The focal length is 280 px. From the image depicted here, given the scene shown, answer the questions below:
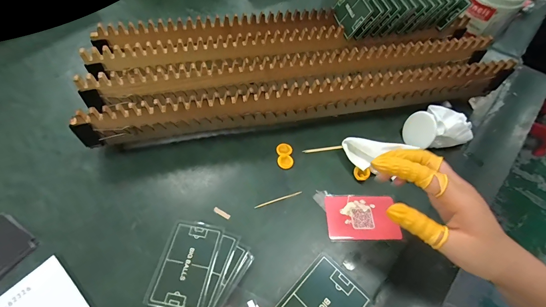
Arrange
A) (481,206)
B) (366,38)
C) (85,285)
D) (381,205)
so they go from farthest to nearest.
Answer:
(366,38) → (381,205) → (85,285) → (481,206)

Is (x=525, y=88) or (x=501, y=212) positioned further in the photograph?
(x=501, y=212)

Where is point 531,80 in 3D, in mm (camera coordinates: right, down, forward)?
(452, -127, 493)

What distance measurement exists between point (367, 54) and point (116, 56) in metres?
0.347

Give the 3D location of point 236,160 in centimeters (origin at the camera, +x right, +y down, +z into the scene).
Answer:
(-4.9, 0.9, 38.2)

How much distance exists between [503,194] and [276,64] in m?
1.276

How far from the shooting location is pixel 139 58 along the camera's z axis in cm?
39.2

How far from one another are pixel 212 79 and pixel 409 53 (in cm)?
28.7

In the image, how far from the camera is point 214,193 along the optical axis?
35.3cm

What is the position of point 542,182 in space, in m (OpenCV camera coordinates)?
(1.184, 0.127, 1.238)

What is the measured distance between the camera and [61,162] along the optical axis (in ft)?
1.214

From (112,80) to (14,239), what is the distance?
209 millimetres

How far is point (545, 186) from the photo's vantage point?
1233 mm

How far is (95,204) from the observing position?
1.105ft

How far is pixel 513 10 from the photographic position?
51.0 centimetres

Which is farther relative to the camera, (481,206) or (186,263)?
(186,263)

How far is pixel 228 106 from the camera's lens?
349 millimetres

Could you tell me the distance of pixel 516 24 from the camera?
0.584 metres

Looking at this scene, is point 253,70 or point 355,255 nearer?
point 355,255

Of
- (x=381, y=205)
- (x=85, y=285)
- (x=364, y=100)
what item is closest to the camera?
(x=85, y=285)

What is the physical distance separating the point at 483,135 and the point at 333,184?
9.90 inches

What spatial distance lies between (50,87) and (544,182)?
1.754 meters

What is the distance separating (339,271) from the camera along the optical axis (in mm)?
239
